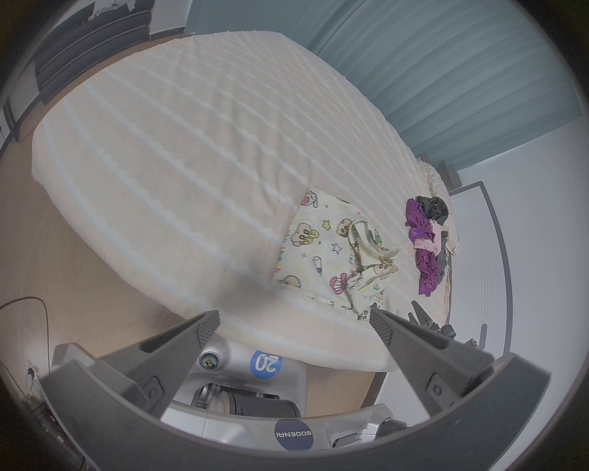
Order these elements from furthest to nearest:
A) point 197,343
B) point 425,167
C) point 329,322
point 425,167 > point 329,322 > point 197,343

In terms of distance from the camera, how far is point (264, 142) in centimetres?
31.6

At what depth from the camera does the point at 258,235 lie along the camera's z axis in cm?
26.4

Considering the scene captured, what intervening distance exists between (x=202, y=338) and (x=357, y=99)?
1162 mm

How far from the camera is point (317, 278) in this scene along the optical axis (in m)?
0.262

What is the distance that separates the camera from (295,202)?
31.8 centimetres

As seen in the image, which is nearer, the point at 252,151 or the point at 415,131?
the point at 252,151

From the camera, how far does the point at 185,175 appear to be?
22.2 cm

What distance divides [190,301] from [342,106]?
2.756ft

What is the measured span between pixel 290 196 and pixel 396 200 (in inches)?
19.49

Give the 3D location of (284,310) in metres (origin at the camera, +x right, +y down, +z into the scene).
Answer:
(-0.016, 0.128, 0.257)

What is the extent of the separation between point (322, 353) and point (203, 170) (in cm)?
41.2

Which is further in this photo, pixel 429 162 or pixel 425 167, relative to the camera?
pixel 429 162

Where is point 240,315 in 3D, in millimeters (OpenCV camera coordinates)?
(-82, 123, 223)

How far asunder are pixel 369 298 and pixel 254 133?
43.5 cm

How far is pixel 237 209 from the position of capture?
257 millimetres

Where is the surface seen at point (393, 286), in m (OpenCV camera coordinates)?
(0.314, 0.159, 0.438)

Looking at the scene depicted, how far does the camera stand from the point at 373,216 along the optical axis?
1.474ft

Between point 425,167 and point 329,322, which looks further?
point 425,167

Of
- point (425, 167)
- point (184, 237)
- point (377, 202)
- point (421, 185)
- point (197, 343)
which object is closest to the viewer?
point (197, 343)

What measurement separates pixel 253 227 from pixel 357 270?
22.3 cm

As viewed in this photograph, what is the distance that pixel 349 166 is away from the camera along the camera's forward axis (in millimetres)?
448

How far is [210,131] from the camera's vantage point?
25.8 cm
